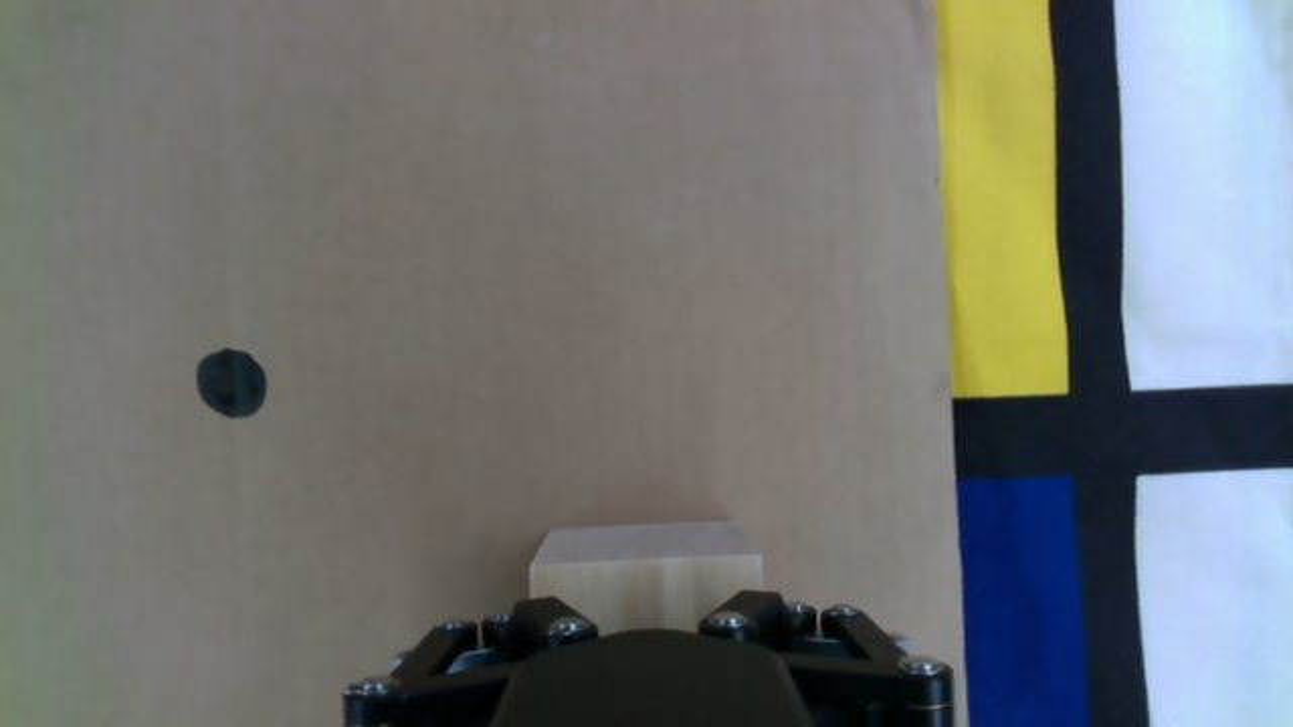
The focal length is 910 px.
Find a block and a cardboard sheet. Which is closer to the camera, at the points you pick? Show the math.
Block: pixel (643, 576), depth ≈ 20.8 cm
Cardboard sheet: pixel (546, 221), depth ≈ 29.4 cm
Comparison: 20.8 < 29.4
Closer: block
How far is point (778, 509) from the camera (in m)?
0.293
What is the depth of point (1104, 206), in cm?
30.0
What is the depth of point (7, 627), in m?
0.290
